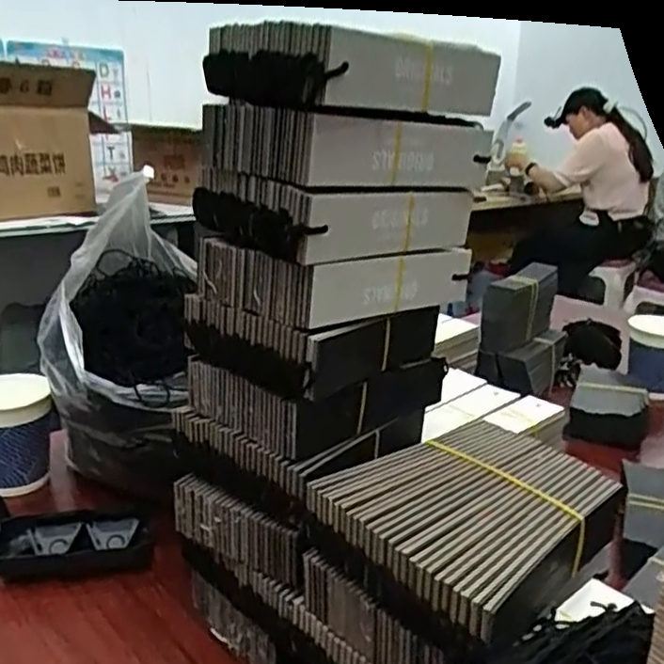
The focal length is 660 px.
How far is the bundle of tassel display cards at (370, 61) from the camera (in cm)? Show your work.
Opposite edges: (205, 56), (497, 84)
Physical size ≈ 15.6 cm
Size in the image = √((497 - 205)² + (84 - 56)²) = 293 px
Distance = focal length · physical size / size in the image = 660 · 15.6 / 293 = 35.1 cm
